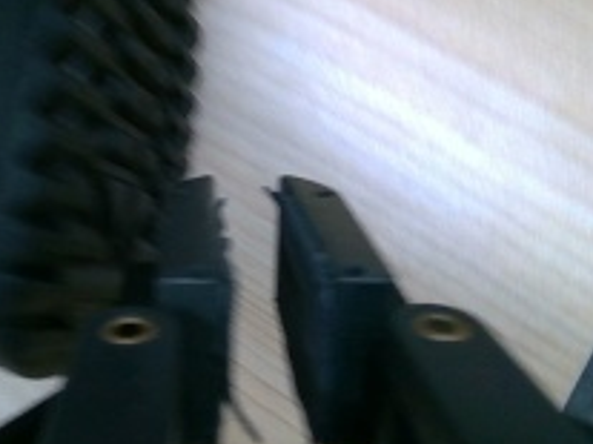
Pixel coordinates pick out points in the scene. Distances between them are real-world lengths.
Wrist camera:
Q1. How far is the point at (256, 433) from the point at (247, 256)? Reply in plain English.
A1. It's about 4.9 cm.

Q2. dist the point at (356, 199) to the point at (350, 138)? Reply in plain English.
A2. Straight line: 1.9 cm.

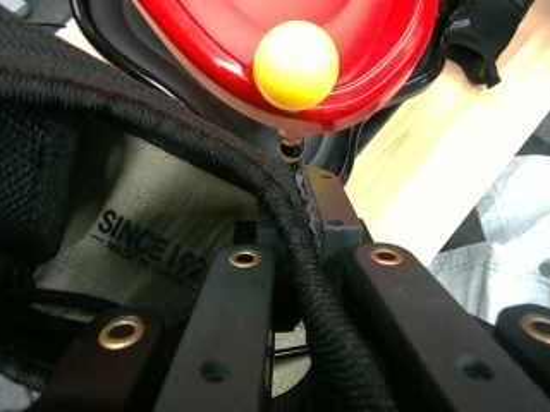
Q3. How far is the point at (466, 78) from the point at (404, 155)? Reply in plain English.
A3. It's about 13.9 cm.

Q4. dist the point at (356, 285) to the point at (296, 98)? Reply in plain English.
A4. Straight line: 7.7 cm.

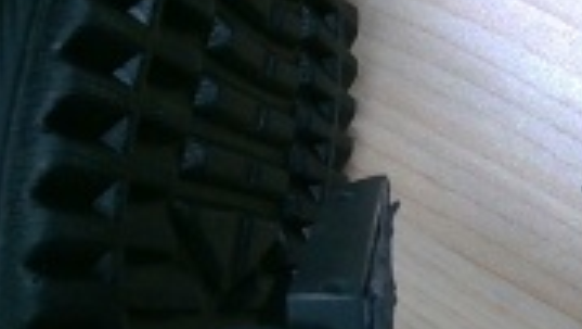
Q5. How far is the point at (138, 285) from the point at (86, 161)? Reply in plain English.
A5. It's about 2.3 cm.

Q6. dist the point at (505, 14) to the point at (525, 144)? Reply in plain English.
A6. Straight line: 3.5 cm.

